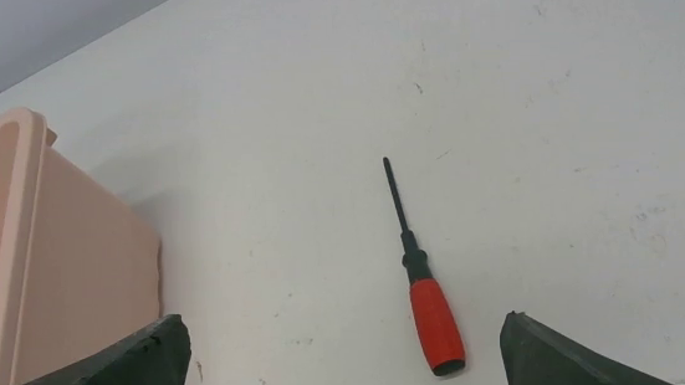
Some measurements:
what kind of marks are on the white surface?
small dark scuffs and specks

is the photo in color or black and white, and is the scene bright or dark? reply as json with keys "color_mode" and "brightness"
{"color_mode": "color", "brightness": "bright"}

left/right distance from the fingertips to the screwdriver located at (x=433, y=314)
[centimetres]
4.7 centimeters to the right.

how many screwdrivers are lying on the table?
there is one screwdriver.

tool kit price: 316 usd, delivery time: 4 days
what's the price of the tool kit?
316 usd

